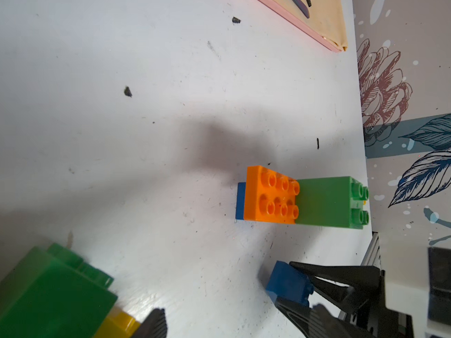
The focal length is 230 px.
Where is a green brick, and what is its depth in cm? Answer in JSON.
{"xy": [330, 199], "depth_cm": 15.6}
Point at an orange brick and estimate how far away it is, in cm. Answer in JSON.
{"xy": [273, 190], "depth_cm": 15.0}
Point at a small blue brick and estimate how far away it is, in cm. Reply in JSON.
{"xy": [289, 284], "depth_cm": 23.0}
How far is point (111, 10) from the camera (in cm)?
13.3
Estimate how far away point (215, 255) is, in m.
0.190
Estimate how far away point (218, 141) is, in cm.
19.7
